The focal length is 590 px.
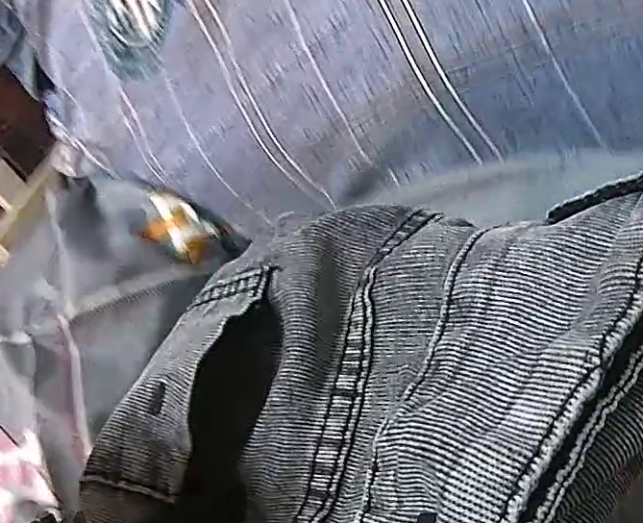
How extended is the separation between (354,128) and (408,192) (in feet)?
0.206

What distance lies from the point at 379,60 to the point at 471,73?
0.211ft

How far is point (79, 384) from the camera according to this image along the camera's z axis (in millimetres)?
450

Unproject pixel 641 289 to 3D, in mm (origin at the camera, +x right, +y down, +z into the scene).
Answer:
(62, 4, 105)

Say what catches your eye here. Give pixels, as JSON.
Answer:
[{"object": "pants", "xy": [426, 388]}]

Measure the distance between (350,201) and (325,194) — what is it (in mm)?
23

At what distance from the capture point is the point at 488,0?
32.8cm

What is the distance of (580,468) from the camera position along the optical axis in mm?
98

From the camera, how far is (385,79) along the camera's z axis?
0.393m

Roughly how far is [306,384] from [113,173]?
48.0cm

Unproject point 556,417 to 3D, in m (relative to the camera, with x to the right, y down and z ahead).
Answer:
(0.043, 0.028, 0.100)

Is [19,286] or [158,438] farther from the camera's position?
[19,286]

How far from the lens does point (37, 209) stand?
0.621 m

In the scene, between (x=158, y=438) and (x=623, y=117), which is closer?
(x=158, y=438)

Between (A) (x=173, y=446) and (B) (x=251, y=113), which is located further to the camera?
(B) (x=251, y=113)

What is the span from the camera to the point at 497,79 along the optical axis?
0.356 metres

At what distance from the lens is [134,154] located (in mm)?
574

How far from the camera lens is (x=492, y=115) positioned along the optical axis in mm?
373
